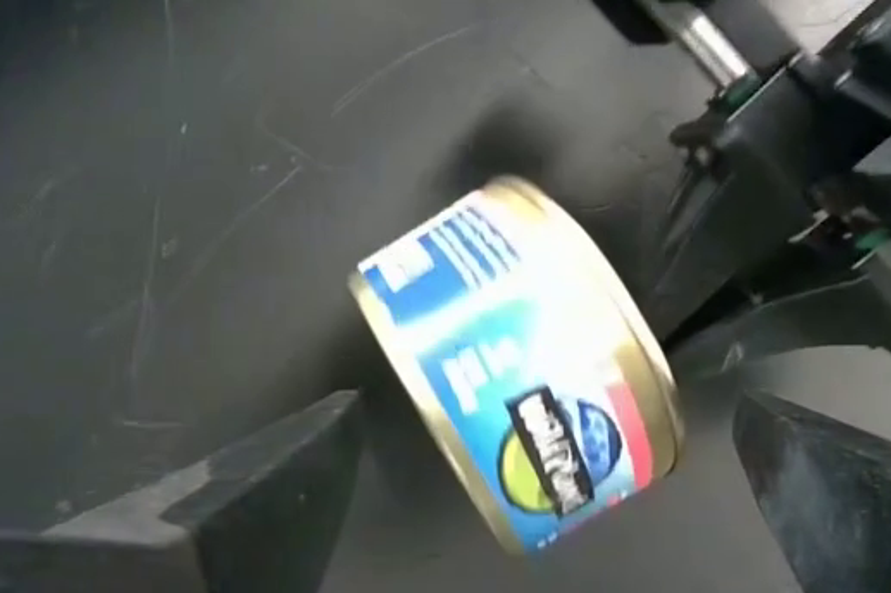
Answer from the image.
As far as I can tell, the can is 10.9 centimeters from the camera.
The can is approximately 4.7 centimeters in width.
Based on the photo, the length of the can is estimated at 7.5 centimeters.
